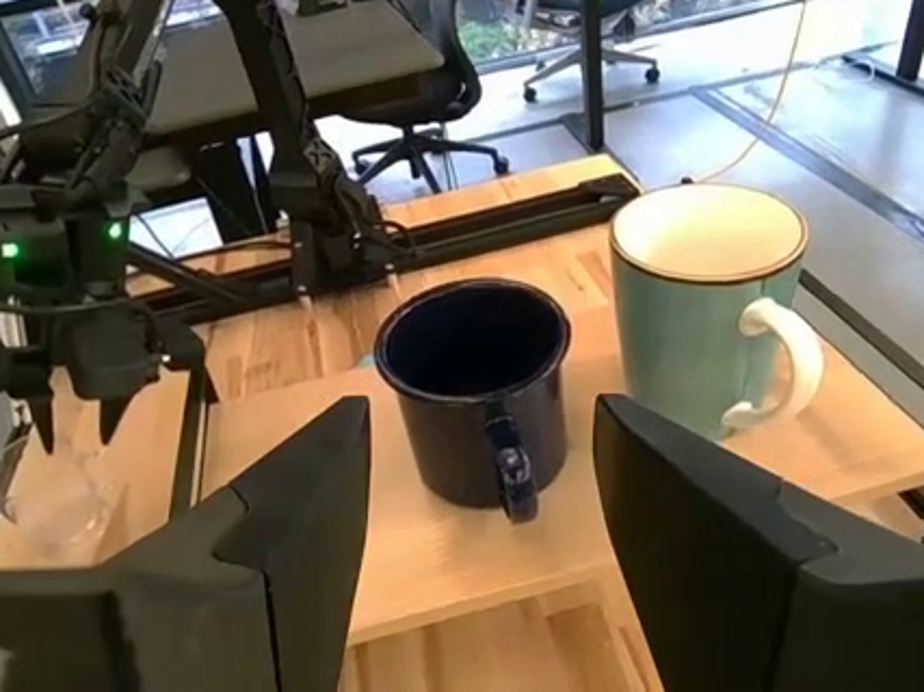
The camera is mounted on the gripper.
To tow the teal mug near [706, 238] toward the nearer side edge of the picture, do you pull it left? Format: JSON -> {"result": "no"}
Scanning the photo from left to right, which object comes up first: the black mug near [477, 336] or the teal mug near [706, 238]? Format: JSON -> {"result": "the black mug"}
